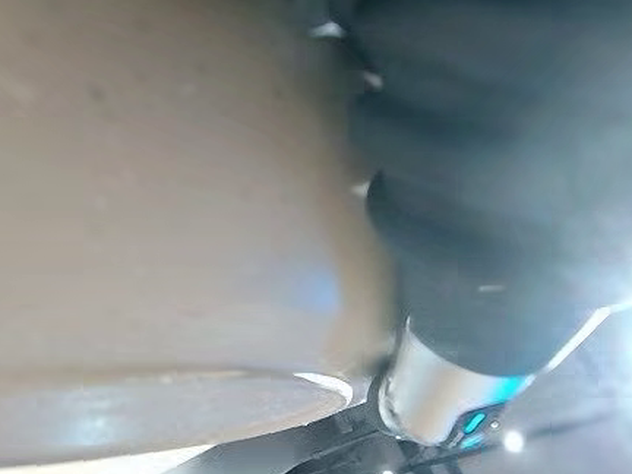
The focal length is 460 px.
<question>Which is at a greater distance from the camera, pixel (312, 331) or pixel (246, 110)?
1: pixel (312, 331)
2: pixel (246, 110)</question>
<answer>1</answer>
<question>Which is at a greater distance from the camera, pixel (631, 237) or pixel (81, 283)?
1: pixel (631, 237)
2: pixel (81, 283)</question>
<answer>1</answer>
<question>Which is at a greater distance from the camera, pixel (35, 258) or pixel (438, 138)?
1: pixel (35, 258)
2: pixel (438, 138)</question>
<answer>2</answer>
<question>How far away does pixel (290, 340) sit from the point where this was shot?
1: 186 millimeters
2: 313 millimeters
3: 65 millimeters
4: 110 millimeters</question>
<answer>4</answer>
